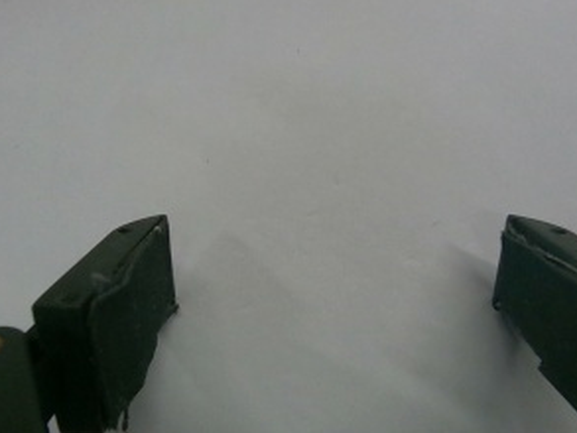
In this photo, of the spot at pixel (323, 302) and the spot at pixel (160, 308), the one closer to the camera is the spot at pixel (160, 308).
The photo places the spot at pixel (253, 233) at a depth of eleven centimetres.
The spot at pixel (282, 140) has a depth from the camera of thirteen centimetres.
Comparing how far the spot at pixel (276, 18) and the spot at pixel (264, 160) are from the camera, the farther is the spot at pixel (276, 18).
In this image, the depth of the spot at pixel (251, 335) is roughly ten centimetres.
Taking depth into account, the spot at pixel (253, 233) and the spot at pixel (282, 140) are three centimetres apart.
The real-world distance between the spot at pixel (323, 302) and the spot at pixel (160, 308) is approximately four centimetres.
